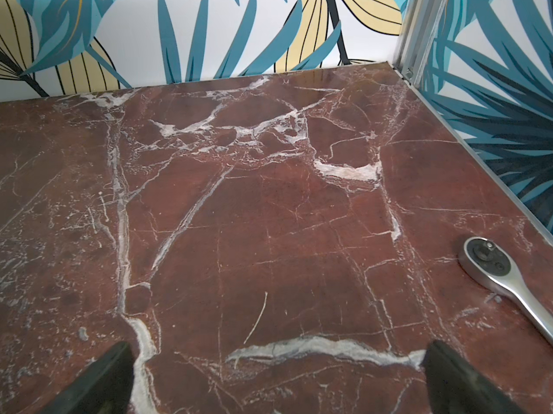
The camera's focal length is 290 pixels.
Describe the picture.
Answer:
A metal ratchet lies on the right side of a reddish-brown, white-veined marble-look surface, with leafy blue and yellow patterns behind it and dark gripper tips at the bottom.
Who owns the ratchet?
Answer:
The photo doesn't show who owns the ratchet.
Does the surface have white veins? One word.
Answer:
Yes
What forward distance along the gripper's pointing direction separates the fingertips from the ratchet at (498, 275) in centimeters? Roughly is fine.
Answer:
Around 9 centimetres to go.
